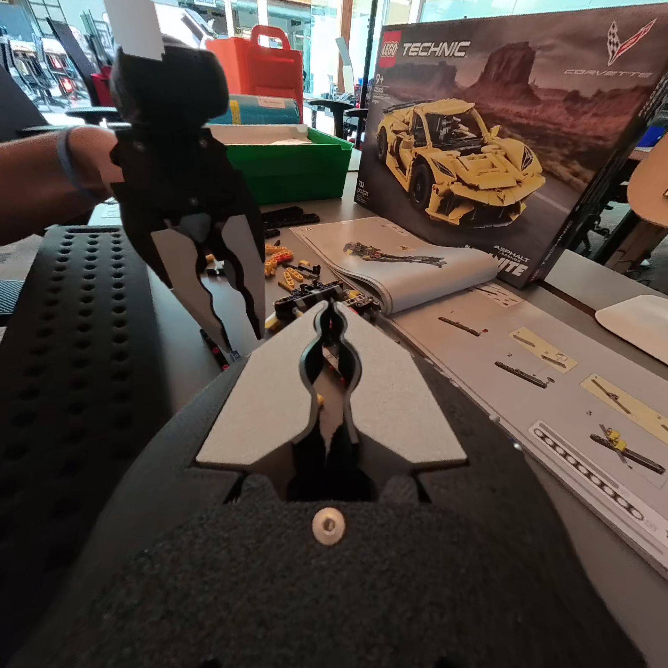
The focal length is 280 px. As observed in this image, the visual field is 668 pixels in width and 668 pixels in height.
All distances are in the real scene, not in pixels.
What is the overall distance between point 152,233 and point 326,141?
0.58m

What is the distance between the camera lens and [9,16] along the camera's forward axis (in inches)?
138.43

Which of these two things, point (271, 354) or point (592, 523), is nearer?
point (271, 354)

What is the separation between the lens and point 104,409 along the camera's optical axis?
7.17 inches

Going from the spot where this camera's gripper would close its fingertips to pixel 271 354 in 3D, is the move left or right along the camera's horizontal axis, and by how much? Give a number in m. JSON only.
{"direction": "left", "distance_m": 0.021}

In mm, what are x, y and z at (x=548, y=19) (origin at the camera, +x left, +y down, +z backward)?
(-219, -321, -286)

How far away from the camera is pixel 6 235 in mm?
270

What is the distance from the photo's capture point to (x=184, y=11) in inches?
107.20

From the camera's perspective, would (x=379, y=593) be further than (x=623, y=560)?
No

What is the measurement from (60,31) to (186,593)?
361.6 cm

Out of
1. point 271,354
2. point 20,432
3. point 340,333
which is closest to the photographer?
point 271,354

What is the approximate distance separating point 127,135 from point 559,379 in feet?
1.29

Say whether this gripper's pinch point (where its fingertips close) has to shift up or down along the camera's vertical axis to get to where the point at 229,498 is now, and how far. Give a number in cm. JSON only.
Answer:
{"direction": "down", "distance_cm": 4.9}

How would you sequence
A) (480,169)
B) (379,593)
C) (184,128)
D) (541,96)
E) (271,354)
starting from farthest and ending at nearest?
(480,169) → (541,96) → (184,128) → (271,354) → (379,593)

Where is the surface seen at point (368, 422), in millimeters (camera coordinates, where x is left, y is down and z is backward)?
(-9, 23, -73)

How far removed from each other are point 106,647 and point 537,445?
25.7 centimetres

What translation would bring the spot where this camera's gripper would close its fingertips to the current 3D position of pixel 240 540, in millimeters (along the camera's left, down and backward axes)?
(15, 50, 104)

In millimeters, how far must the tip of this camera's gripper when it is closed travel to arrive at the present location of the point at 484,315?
249

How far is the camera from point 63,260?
0.30 meters

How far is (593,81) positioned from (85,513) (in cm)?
52.3

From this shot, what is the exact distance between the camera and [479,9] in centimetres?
364.8

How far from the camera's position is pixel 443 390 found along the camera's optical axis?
0.271 feet

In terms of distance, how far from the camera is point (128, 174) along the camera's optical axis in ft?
0.59

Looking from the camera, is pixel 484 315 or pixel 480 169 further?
pixel 480 169

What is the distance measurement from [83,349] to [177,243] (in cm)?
11.2

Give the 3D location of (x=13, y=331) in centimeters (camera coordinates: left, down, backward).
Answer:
(24.9, -0.2, -21.8)

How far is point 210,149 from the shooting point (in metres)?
0.20
